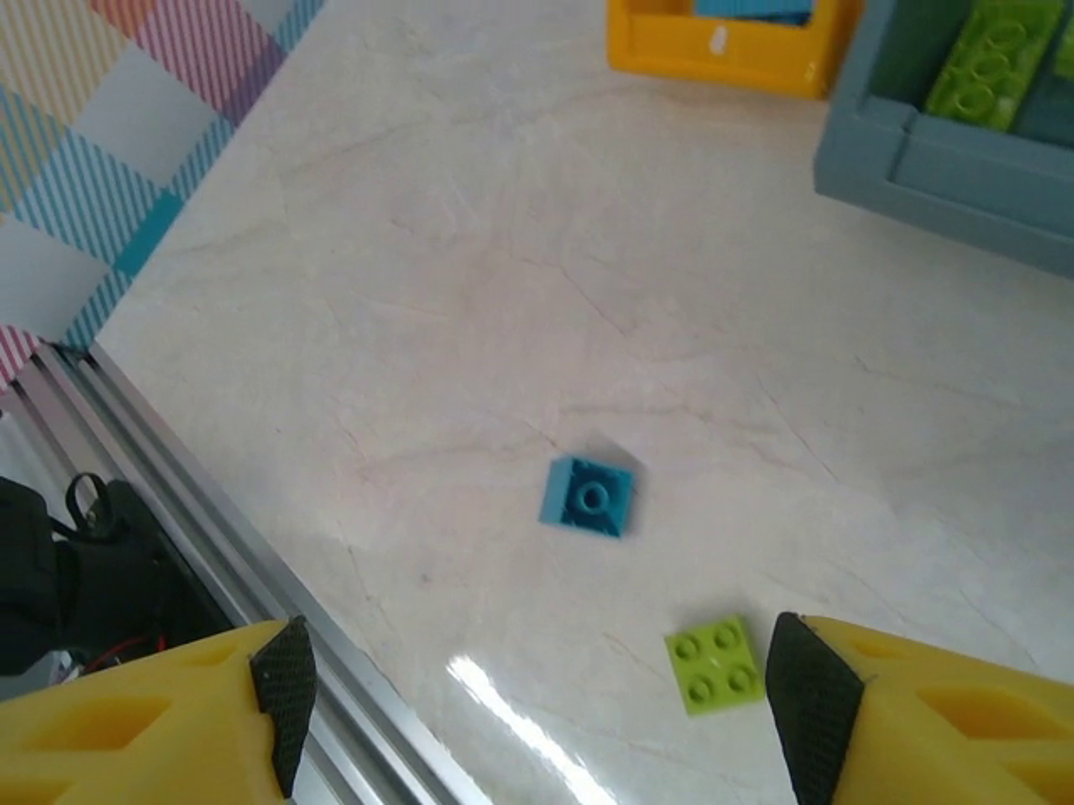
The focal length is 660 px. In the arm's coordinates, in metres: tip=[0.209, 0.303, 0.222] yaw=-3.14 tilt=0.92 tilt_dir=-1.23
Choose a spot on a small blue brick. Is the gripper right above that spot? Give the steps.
Small blue brick: at (589, 497)
Spot straight below the gripper: (737, 663)
Gap right in the picture ≈ -0.059 m
Gap up in the picture ≈ 0.073 m
Picture right, in the arm's axes = (cos(yaw), sin(yaw)) = (cos(-3.14), sin(-3.14)) = (-1.000, -0.002)
Picture up, in the arm's axes = (-sin(yaw), cos(yaw)) = (0.002, -1.000)
Move = gap right · picture right + gap up · picture up = -0.059 · (-1.000, -0.002) + 0.073 · (0.002, -1.000) = (0.059, -0.073) m
Target = tip + move = (0.209, 0.303) + (0.059, -0.073) = (0.268, 0.230) m
Length of the move = √(0.059² + (-0.073)²) = 0.094 m
Lined up (within 0.02 m)? 0.094 ≥ 0.02, so no
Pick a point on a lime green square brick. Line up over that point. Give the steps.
Lime green square brick: at (715, 663)
Spot straight below the gripper: (737, 663)
Gap right in the picture ≈ -0.009 m
Gap up in the picture ≈ 0.000 m
Picture right, in the arm's axes = (cos(yaw), sin(yaw)) = (cos(-3.14), sin(-3.14)) = (-1.000, -0.002)
Picture up, in the arm's axes = (-sin(yaw), cos(yaw)) = (0.002, -1.000)
Move = gap right · picture right + gap up · picture up = -0.009 · (-1.000, -0.002) + 0.000 · (0.002, -1.000) = (0.009, 0.000) m
Target = tip + move = (0.209, 0.303) + (0.009, 0.000) = (0.218, 0.303) m
Length of the move = √(0.009² + 0.000²) = 0.009 m
Lined up before moving (within 0.02 m)? 0.009 < 0.02, so yes
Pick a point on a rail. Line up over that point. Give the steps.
Rail: at (218, 537)
Spot straight below the gripper: (737, 663)
Gap right in the picture ≈ -0.318 m
Gap up in the picture ≈ 0.080 m
Picture right, in the arm's axes = (cos(yaw), sin(yaw)) = (cos(-3.14), sin(-3.14)) = (-1.000, -0.002)
Picture up, in the arm's axes = (-sin(yaw), cos(yaw)) = (0.002, -1.000)
Move = gap right · picture right + gap up · picture up = -0.318 · (-1.000, -0.002) + 0.080 · (0.002, -1.000) = (0.318, -0.079) m
Target = tip + move = (0.209, 0.303) + (0.318, -0.079) = (0.527, 0.224) m
Length of the move = √(0.318² + (-0.079)²) = 0.328 m
Lined up before moving (within 0.02 m)? 0.328 ≥ 0.02, so no
